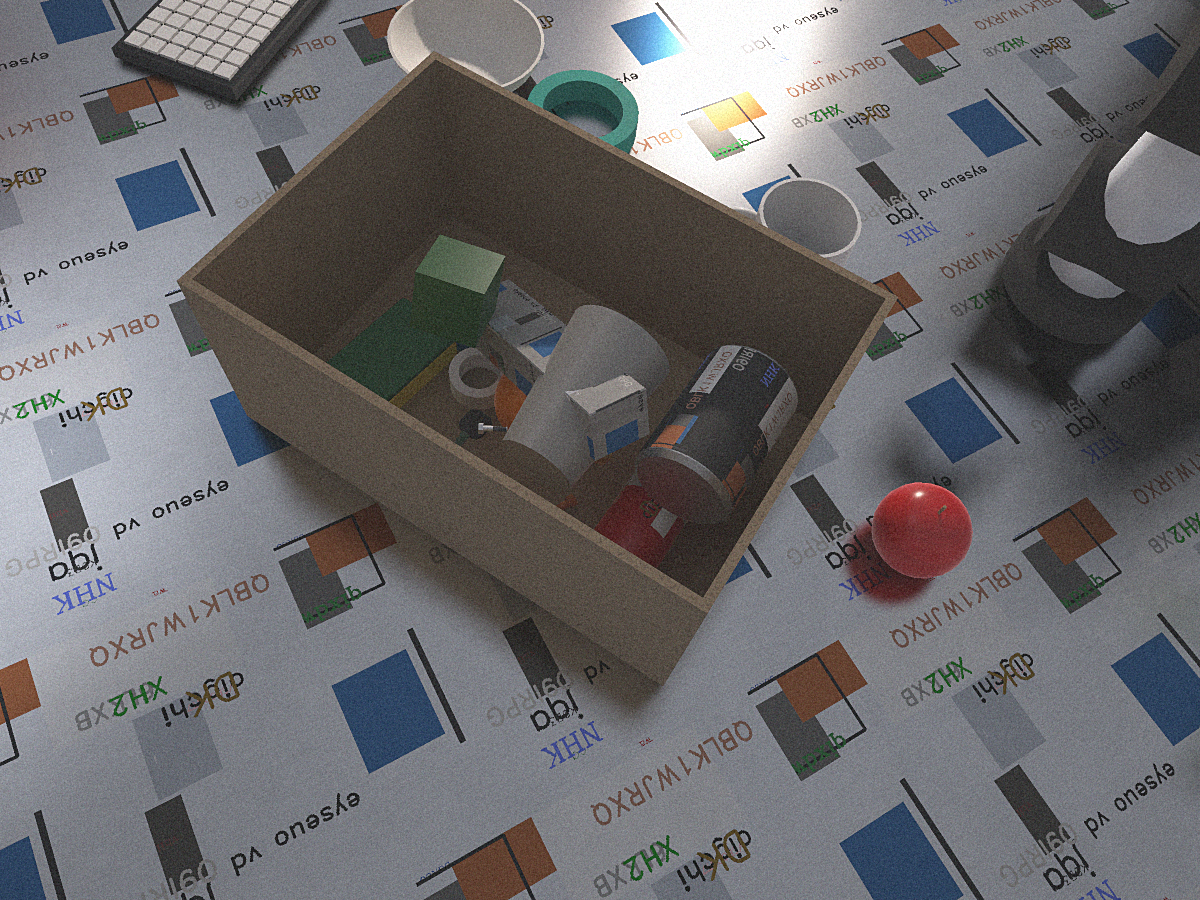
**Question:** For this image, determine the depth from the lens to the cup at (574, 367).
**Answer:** approximately 59.3 centimeters

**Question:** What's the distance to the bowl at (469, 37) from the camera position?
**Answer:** approximately 92.7 centimeters

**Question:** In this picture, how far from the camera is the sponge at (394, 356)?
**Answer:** approximately 72.0 centimeters

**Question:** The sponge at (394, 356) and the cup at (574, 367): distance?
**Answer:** approximately 19.3 centimeters

